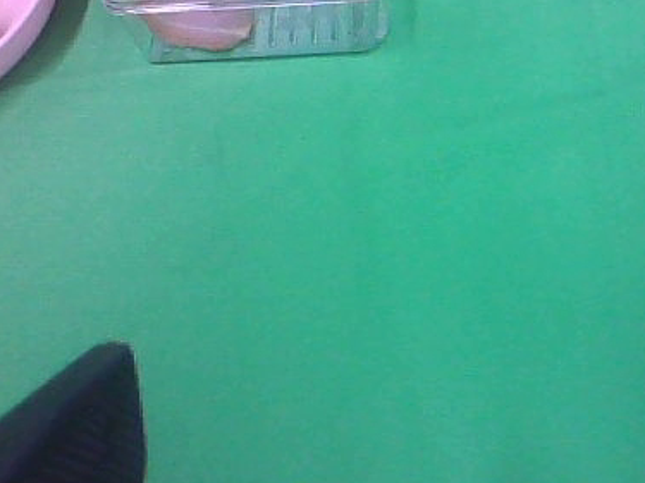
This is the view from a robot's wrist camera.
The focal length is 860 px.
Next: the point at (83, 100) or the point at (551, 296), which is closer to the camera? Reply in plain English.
Comparing the point at (83, 100) with the point at (551, 296), the nearer to the camera is the point at (551, 296).
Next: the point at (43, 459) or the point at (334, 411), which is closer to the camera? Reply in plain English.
Comparing the point at (43, 459) with the point at (334, 411), the nearer to the camera is the point at (43, 459).
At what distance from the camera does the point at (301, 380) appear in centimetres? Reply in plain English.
The z-distance from the camera to the point at (301, 380) is 34.9 cm.
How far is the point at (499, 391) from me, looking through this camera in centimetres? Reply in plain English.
The z-distance from the camera to the point at (499, 391) is 33.6 cm.
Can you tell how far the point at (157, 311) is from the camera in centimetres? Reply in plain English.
The point at (157, 311) sits 37.1 cm from the camera.
